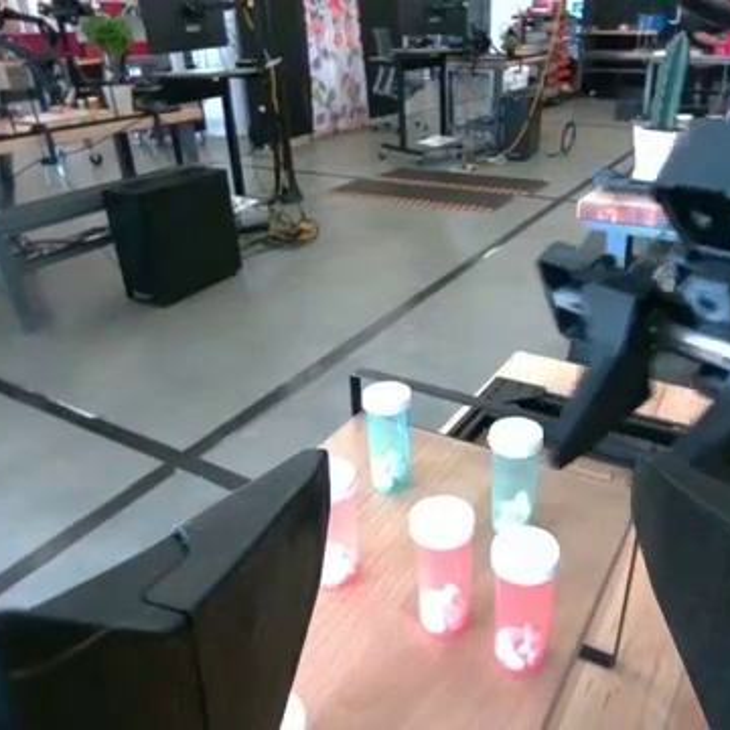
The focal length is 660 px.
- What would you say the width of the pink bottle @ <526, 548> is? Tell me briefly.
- Width-wise, the pink bottle @ <526, 548> comes in at 23 mm.
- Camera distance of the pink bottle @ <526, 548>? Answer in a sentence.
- The distance between the camera and the pink bottle @ <526, 548> comes out to 258 mm.
